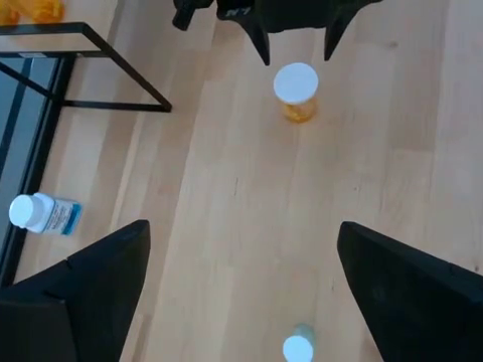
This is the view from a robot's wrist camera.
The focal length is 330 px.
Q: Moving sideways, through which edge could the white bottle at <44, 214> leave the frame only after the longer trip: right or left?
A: right
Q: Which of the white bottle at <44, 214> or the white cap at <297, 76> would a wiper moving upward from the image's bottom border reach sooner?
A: the white bottle
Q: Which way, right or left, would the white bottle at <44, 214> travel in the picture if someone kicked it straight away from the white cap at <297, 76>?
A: left
